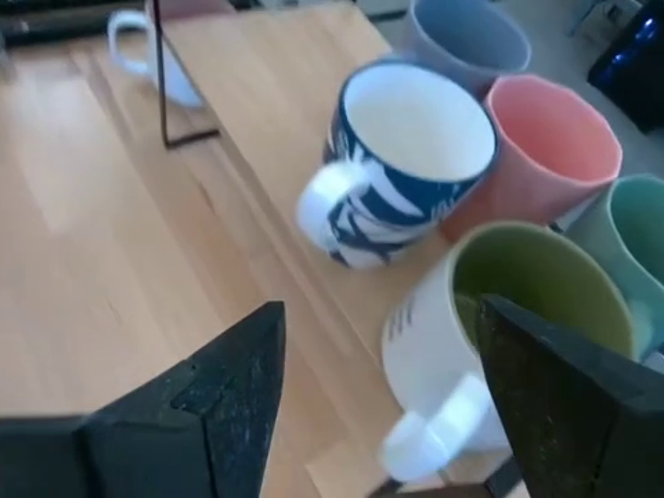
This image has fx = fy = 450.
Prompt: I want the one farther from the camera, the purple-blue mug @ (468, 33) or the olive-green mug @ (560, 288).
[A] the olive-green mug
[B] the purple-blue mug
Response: B

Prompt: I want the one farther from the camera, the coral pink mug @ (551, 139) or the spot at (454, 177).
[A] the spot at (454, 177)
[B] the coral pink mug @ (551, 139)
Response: B

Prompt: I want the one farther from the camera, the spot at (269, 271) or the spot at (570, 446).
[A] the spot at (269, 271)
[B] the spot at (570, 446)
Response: A

